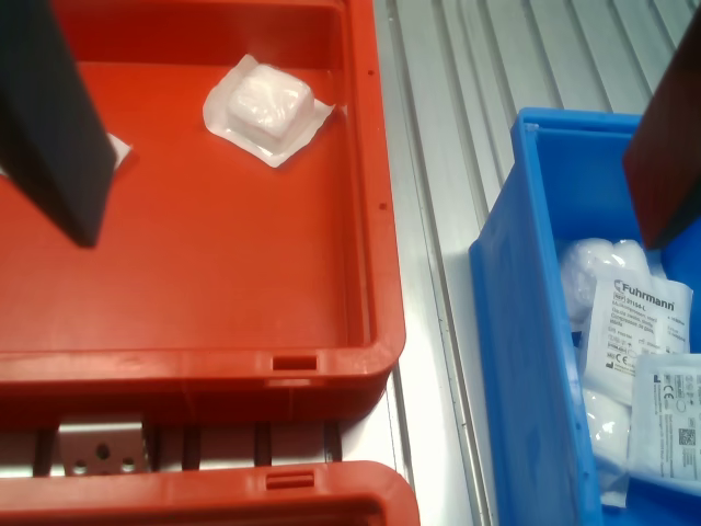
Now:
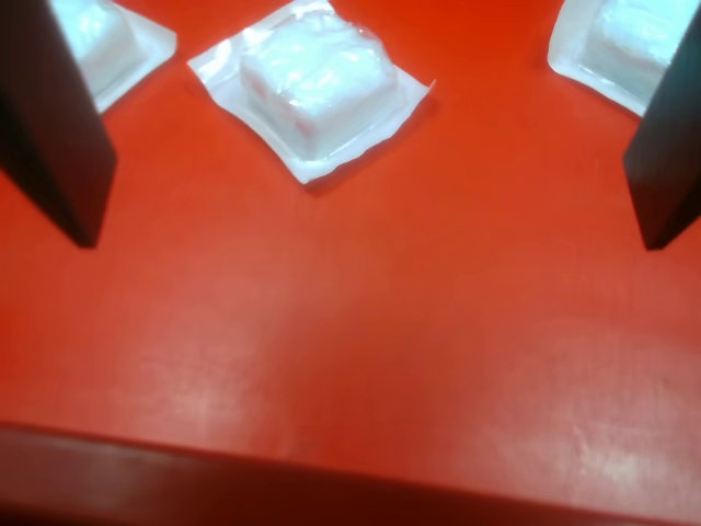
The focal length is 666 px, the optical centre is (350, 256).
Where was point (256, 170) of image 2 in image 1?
[21, 209]
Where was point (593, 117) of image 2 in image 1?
[233, 159]
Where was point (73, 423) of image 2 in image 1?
out of view
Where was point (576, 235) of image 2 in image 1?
[220, 229]
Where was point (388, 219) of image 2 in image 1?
[108, 231]
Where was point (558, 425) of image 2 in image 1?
[203, 332]
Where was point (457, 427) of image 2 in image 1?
[148, 341]
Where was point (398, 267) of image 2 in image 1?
[114, 259]
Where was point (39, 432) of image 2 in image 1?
out of view
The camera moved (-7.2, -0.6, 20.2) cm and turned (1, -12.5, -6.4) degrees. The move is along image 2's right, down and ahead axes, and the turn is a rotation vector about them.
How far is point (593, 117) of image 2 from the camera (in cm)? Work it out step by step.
In image 1: (233, 159)
Lens distortion: small
Without the rotation = (233, 159) rotated by (-1, 12.5, 6.4) degrees = (390, 168)
Disparity in x = 390 - 593 = -203 px
Pixels from centre = 390 - 350 = 40 px
Depth = (focal length * move right - pixels from centre * move ahead) / disparity = (666 * (-7.2) - 40 * 20.2) / (-203) = (-4795.2 - 808) / (-203) = -5603.2 / (-203) = 27.6 cm
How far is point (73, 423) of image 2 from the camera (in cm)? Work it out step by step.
In image 1: out of view, so can't triangulate
Depth by eye ~ 22.0 cm
